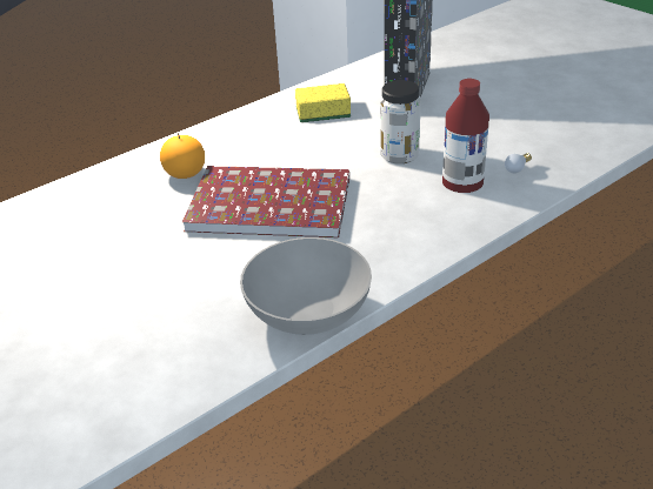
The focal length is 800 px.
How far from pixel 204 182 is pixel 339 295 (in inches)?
13.58

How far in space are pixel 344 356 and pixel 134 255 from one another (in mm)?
985

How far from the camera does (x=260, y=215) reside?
1187mm

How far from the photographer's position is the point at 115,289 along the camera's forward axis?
42.96 inches

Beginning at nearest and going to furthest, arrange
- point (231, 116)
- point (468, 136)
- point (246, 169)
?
point (468, 136)
point (246, 169)
point (231, 116)

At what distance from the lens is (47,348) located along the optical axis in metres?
1.003

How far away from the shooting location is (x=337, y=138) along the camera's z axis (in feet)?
4.589

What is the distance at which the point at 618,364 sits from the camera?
198.1 cm

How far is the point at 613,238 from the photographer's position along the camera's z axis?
94.12 inches

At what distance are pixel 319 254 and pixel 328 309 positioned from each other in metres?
0.083

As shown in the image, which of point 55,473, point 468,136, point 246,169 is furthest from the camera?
point 246,169

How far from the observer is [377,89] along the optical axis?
60.66 inches

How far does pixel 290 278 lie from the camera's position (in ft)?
3.520

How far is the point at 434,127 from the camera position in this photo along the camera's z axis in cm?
141.3

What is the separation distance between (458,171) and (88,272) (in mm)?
568

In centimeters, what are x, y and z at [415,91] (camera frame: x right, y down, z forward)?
(14.0, -24.1, 125.4)

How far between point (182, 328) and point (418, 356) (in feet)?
3.628

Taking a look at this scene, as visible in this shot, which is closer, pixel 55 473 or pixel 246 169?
pixel 55 473

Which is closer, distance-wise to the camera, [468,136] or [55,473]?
[55,473]

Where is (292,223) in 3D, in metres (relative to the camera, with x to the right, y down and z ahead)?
(-0.050, -0.030, 1.167)

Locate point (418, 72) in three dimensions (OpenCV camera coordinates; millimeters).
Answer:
(165, -309, 1437)

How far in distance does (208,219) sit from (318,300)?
241 millimetres
